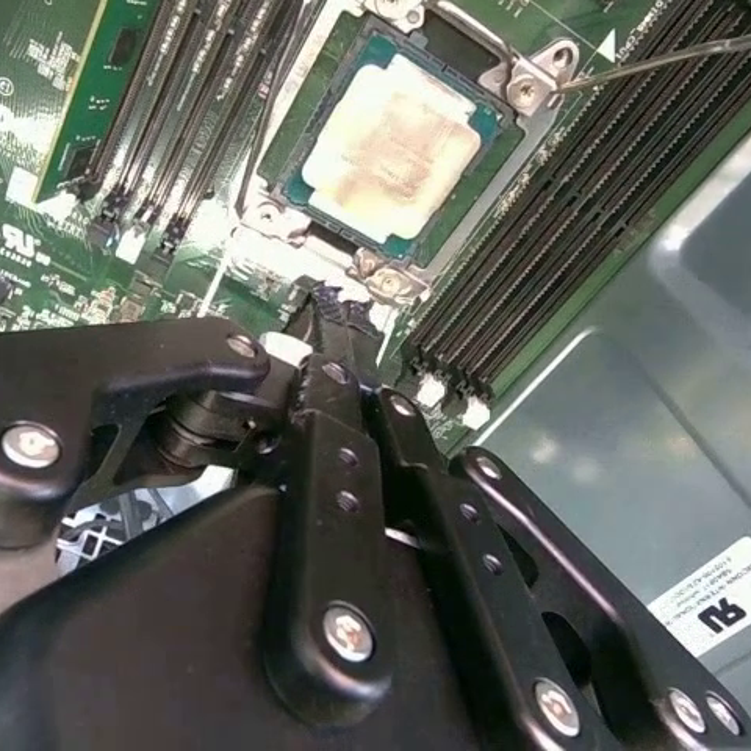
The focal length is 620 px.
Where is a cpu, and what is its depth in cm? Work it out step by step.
Position in the image: (396, 138)
Edges: (347, 224), (438, 79)
Span in pixels = √((438 − 347)² + (224 − 79)²) = 171 px
True span ≈ 4.8 cm
Depth = focal length × true span / span in pixels = 620 × 4.8 / 171 = 17.4 cm
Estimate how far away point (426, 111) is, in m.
0.178
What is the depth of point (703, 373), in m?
0.166
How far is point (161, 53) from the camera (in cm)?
17.6
